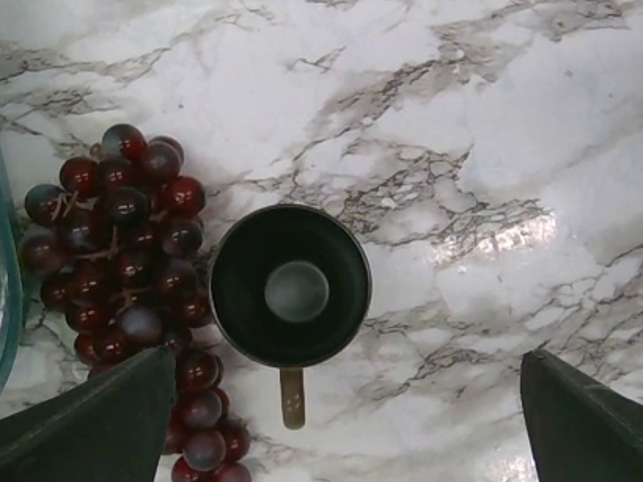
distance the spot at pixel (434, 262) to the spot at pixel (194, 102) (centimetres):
15.9
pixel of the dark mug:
(290, 288)
